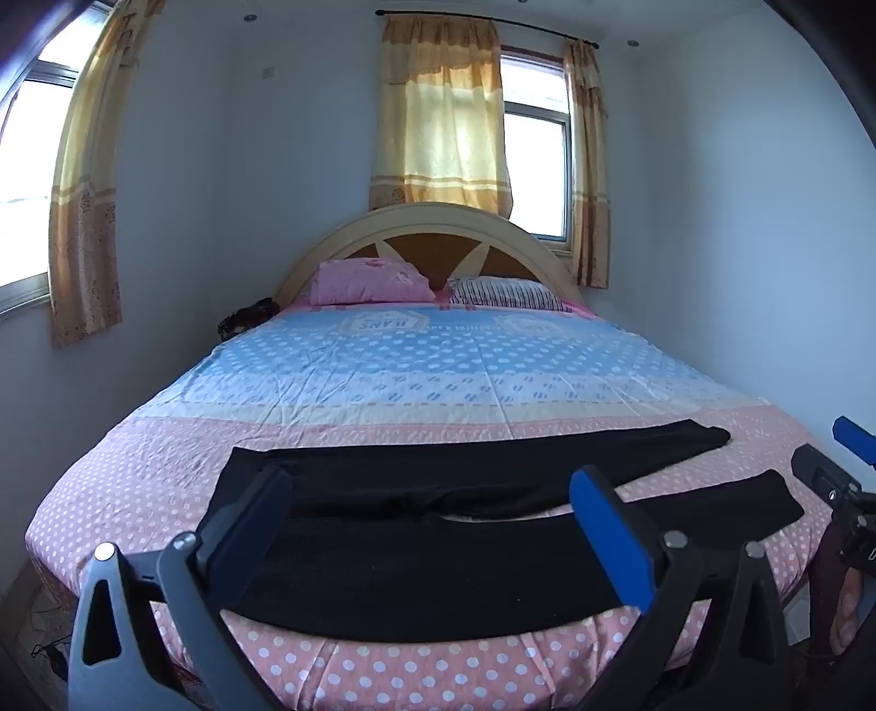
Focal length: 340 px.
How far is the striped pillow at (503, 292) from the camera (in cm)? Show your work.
Actual size ≈ 54.7 cm
Opposite edges: (451, 289), (555, 295)
Apparent size = √((555 - 451)² + (295 - 289)²) = 104 px
Distance from the camera = focal length × actual size / apparent size = 340 × 54.7 / 104 = 178.8 cm
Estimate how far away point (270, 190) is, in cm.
170.7
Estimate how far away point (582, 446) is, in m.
0.483
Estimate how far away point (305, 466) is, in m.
0.423
